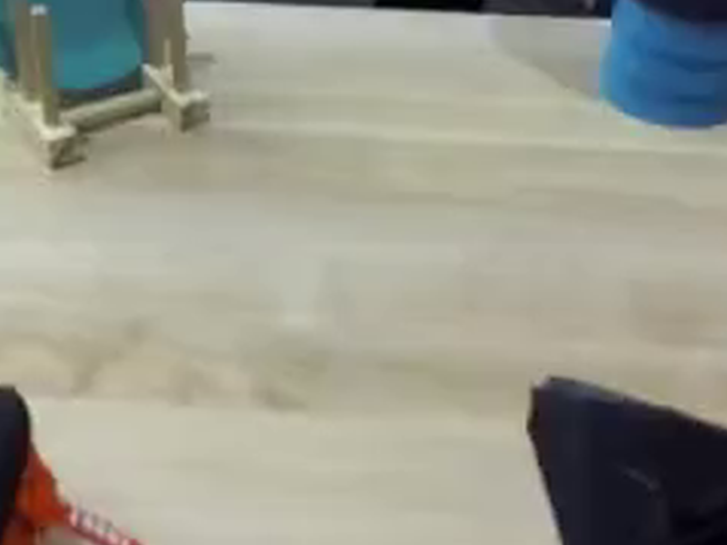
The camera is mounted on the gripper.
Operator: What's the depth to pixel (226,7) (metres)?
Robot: From where the picture was taken, pixel (226,7) is about 0.640 metres away.
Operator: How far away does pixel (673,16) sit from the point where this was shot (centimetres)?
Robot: Pixel (673,16) sits 54.6 centimetres from the camera.
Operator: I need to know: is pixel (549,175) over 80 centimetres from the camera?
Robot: No.
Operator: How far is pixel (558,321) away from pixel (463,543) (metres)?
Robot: distance from pixel (558,321) to pixel (463,543) is roughly 0.120 metres
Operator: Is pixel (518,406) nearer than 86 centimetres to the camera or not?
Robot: Yes.
